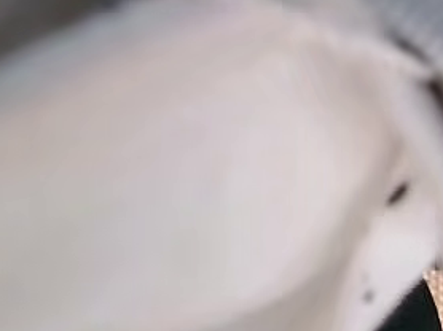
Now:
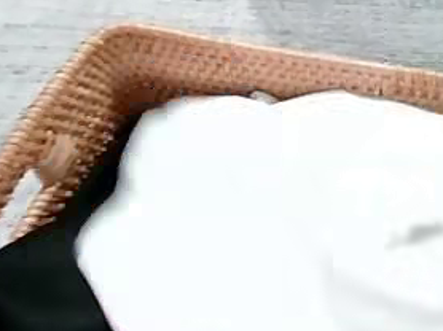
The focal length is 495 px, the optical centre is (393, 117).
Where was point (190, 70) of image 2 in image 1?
hidden
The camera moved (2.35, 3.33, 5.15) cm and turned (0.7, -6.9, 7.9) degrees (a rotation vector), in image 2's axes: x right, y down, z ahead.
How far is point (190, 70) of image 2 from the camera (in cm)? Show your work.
In image 1: hidden, so can't triangulate
Estimated depth ~ 33.9 cm
